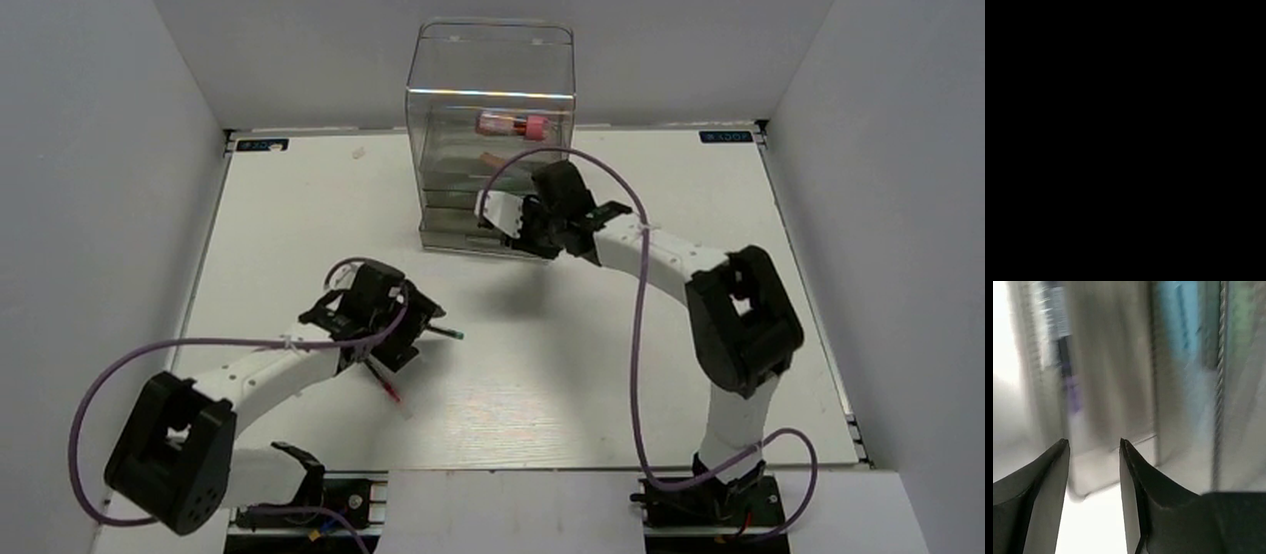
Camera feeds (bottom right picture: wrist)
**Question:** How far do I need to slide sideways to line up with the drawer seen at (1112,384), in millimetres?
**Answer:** From here, 12 millimetres to the right.

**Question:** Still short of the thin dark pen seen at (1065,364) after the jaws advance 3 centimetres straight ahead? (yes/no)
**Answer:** yes

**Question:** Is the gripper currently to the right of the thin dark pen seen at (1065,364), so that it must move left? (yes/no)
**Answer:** yes

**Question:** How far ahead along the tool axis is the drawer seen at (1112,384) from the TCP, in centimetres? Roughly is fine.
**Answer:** I'd say 8 centimetres.

